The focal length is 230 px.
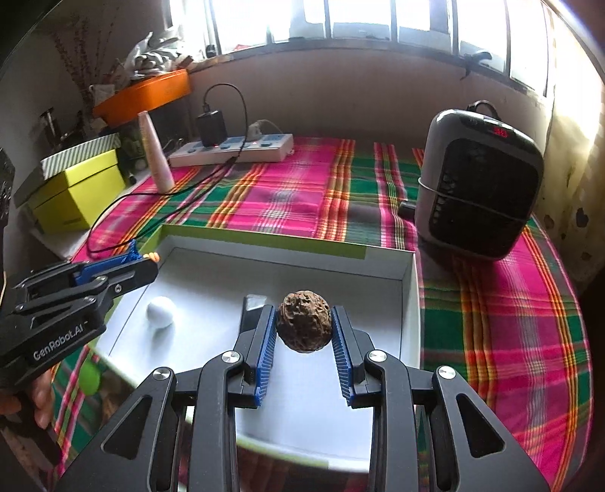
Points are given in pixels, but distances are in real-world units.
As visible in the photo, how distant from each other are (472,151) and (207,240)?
24.2 cm

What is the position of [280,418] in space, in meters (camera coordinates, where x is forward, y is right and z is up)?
(0.120, -0.013, -0.104)

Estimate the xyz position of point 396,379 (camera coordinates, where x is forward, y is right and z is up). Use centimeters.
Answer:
(6.5, 3.2, -4.1)

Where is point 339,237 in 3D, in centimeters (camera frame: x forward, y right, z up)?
(22.7, 3.9, 1.7)

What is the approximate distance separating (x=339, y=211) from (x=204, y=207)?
17.2 centimetres

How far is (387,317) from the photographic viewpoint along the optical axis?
161mm

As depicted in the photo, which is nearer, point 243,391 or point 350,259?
point 243,391

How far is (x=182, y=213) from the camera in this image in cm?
28.3

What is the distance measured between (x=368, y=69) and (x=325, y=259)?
1.426 ft

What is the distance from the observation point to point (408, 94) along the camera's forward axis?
1.186ft

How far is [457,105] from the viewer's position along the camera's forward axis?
0.333 m

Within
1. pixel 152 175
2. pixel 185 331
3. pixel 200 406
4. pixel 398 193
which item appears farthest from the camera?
pixel 152 175

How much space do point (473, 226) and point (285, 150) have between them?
1.004ft

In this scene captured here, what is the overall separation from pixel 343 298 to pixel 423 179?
0.412ft

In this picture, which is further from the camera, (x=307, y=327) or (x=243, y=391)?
(x=307, y=327)

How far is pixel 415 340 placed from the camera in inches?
4.69

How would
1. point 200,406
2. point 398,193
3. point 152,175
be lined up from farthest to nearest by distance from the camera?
point 152,175, point 398,193, point 200,406

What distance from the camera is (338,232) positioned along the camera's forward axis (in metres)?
0.231

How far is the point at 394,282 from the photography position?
0.180 metres

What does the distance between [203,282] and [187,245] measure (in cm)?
5.3

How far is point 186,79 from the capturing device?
1.340ft

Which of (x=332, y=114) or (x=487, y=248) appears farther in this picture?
(x=332, y=114)

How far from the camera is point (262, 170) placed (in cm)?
34.0
